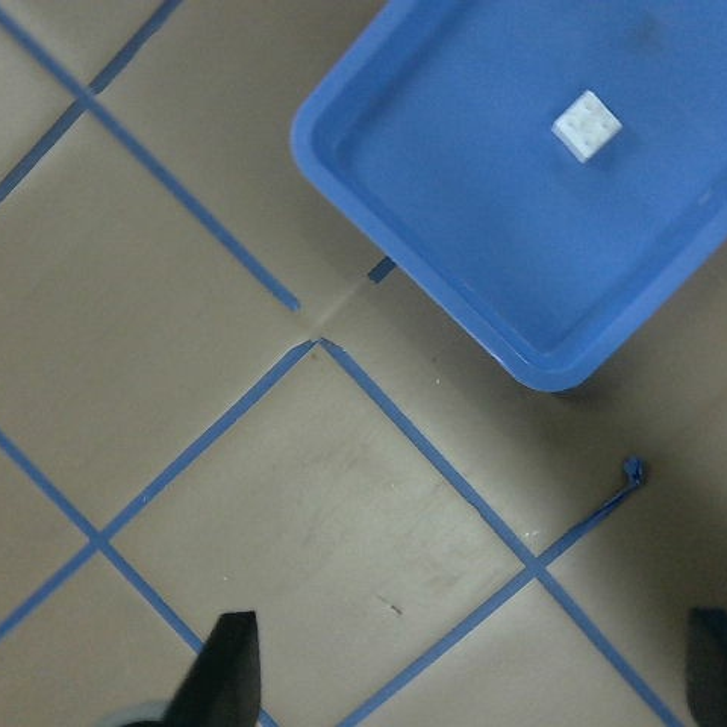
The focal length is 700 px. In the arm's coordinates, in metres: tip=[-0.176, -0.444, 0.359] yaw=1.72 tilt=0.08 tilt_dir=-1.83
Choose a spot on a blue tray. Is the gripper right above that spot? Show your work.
Blue tray: at (550, 253)
Spot straight below the gripper: (475, 412)
Error right in the image ≈ 0.051 m
Error up in the image ≈ 0.110 m
Image right, in the arm's axes = (cos(yaw), sin(yaw)) = (cos(1.72), sin(1.72)) = (-0.149, 0.989)
Image up, in the arm's axes = (-sin(yaw), cos(yaw)) = (-0.989, -0.149)
Move = error right * image right + error up * image up = 0.051 * (-0.149, 0.989) + 0.110 * (-0.989, -0.149) = (-0.116, 0.034) m
Target = tip + move = (-0.176, -0.444) + (-0.116, 0.034) = (-0.292, -0.410) m
Distance to move = sqrt((-0.116)^2 + 0.034^2) = 0.121 m
Lined up (within 0.02 m)? 0.121 >= 0.02, so no
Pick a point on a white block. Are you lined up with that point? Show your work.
White block: at (588, 124)
Spot straight below the gripper: (475, 412)
Error right in the image ≈ 0.074 m
Error up in the image ≈ 0.191 m
Image right, in the arm's axes = (cos(yaw), sin(yaw)) = (cos(1.72), sin(1.72)) = (-0.149, 0.989)
Image up, in the arm's axes = (-sin(yaw), cos(yaw)) = (-0.989, -0.149)
Move = error right * image right + error up * image up = 0.074 * (-0.149, 0.989) + 0.191 * (-0.989, -0.149) = (-0.200, 0.045) m
Target = tip + move = (-0.176, -0.444) + (-0.200, 0.045) = (-0.376, -0.399) m
Distance to move = sqrt((-0.200)^2 + 0.045^2) = 0.205 m
Lined up (within 0.02 m)? 0.205 >= 0.02, so no
